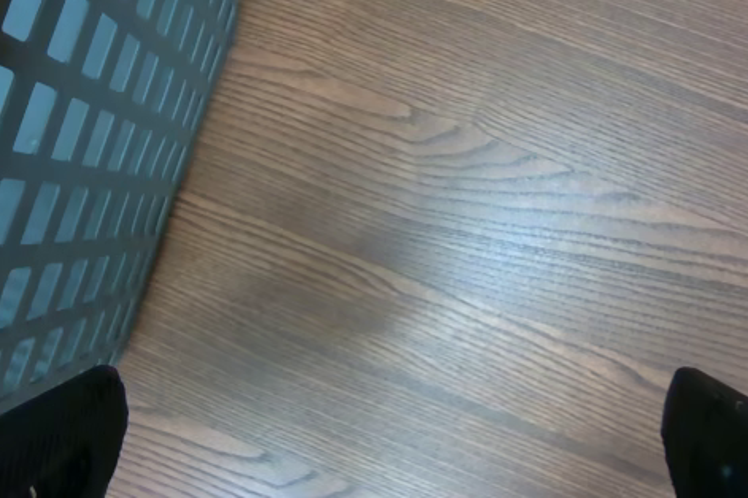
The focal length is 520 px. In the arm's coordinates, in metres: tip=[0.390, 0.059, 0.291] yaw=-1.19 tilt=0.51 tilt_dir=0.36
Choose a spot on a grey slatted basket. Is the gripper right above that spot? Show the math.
Grey slatted basket: at (51, 67)
Where the gripper would land: (378, 279)
Gap right in the image ≈ -0.121 m
Gap up in the image ≈ 0.090 m
Image right, in the arm's axes = (cos(yaw), sin(yaw)) = (cos(-1.19), sin(-1.19)) = (0.372, -0.928)
Image up, in the arm's axes = (-sin(yaw), cos(yaw)) = (0.928, 0.372)
Move = gap right × image right + gap up × image up = -0.121 × (0.372, -0.928) + 0.090 × (0.928, 0.372) = (0.039, 0.146) m
Target = tip + move = (0.390, 0.059) + (0.039, 0.146) = (0.429, 0.205) m
Length of the move = √(0.039² + 0.146²) = 0.151 m
Lined up (within 0.02 m)? 0.151 ≥ 0.02, so no
